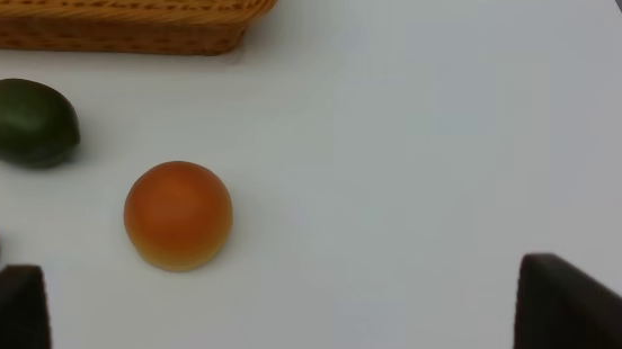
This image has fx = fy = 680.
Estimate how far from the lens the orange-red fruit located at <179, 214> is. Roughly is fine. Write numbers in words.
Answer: Thirty-nine centimetres.
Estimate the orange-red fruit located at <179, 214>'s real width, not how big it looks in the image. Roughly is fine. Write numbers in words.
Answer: Seven centimetres.
